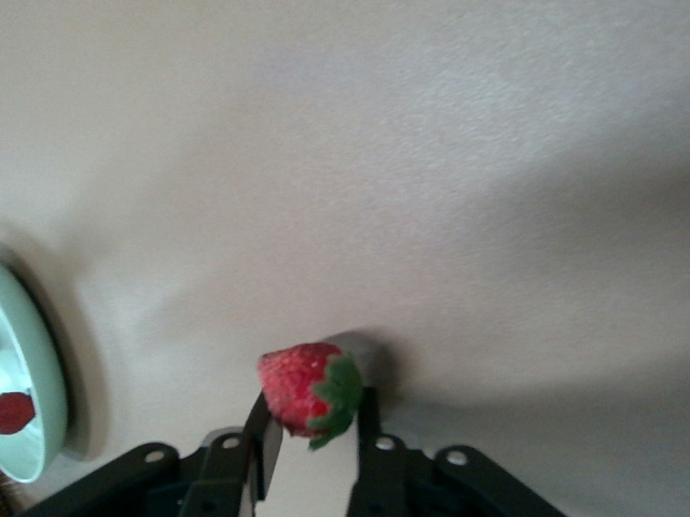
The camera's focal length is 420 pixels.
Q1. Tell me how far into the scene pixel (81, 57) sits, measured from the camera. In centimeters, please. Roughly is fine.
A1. 21 centimeters

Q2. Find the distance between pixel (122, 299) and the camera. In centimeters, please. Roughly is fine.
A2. 24 centimeters

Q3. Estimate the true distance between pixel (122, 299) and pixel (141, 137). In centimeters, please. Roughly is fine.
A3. 10 centimeters

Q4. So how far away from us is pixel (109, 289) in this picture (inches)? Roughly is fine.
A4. 10 inches

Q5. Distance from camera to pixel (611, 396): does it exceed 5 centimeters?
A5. Yes

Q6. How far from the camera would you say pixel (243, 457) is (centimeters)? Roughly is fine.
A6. 11 centimeters

